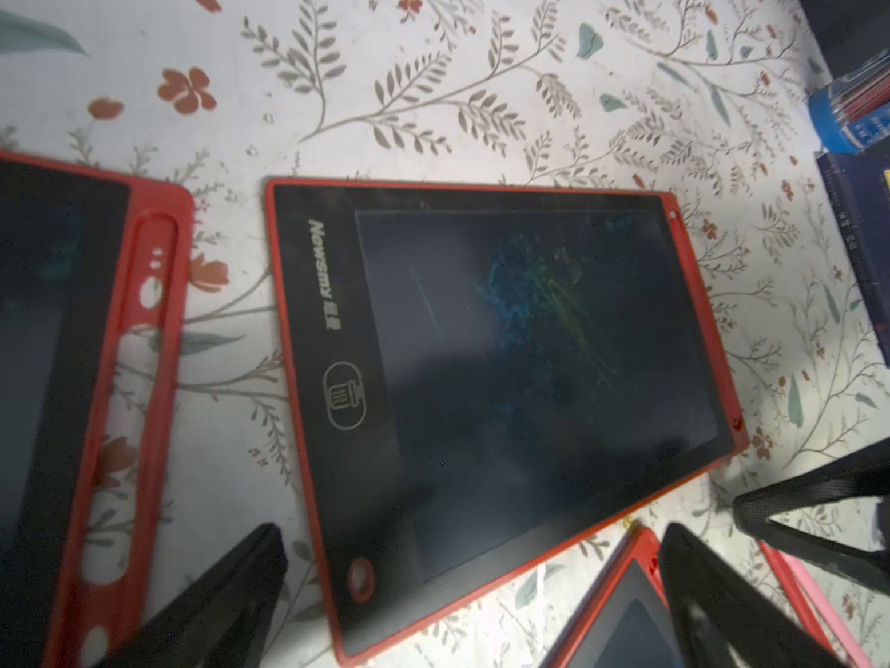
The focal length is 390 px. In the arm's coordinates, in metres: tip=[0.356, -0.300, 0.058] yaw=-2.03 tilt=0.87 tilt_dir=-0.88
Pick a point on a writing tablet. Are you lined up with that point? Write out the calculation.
Writing tablet: at (509, 380)
Spot straight below the gripper: (419, 519)
Error right in the picture ≈ 0.036 m
Error up in the picture ≈ 0.046 m
Picture right, in the arm's axes = (cos(yaw), sin(yaw)) = (cos(-2.03), sin(-2.03)) = (-0.443, -0.896)
Picture up, in the arm's axes = (-sin(yaw), cos(yaw)) = (0.896, -0.443)
Move = error right * picture right + error up * picture up = 0.036 * (-0.443, -0.896) + 0.046 * (0.896, -0.443) = (0.025, -0.053) m
Goal = tip + move = (0.356, -0.300) + (0.025, -0.053) = (0.381, -0.353) m
Distance to move = sqrt(0.025^2 + (-0.053)^2) = 0.059 m
Lined up (within 0.02 m)? 0.059 >= 0.02, so no
